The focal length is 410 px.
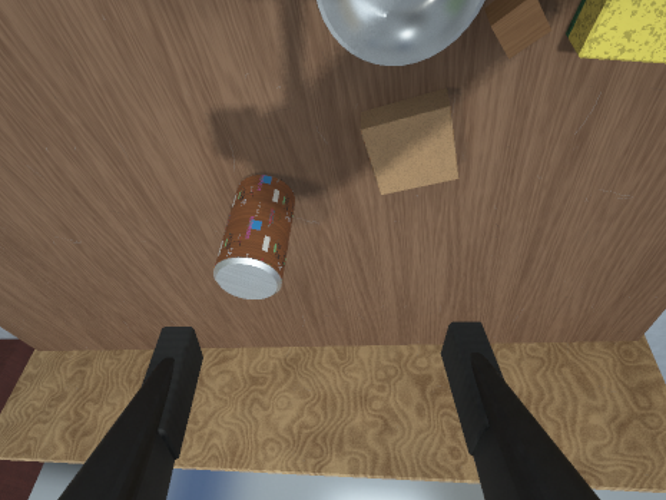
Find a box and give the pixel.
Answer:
(411, 142)

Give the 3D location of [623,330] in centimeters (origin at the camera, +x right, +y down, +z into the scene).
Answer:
(43.7, 12.2, 63.8)

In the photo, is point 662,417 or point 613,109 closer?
point 613,109

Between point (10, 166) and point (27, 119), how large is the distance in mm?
83

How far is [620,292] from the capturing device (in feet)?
1.866

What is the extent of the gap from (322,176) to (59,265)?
1.428 feet

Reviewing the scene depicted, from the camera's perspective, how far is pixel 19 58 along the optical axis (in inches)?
14.35

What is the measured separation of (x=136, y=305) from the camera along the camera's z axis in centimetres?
67.3

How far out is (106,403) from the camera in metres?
0.734

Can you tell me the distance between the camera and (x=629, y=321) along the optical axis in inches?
24.39

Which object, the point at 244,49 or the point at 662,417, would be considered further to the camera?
the point at 662,417

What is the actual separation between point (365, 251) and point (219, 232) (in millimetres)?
187

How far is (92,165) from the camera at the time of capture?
451mm

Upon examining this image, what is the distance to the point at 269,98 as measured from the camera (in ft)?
1.253

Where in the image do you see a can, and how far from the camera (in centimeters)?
(255,238), 38.5 centimeters

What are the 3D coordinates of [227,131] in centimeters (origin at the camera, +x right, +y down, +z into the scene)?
(-10.4, -11.5, 41.0)

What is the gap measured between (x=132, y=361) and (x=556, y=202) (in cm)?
76.1

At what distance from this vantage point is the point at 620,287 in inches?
22.03

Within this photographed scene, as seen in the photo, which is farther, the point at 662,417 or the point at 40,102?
the point at 662,417
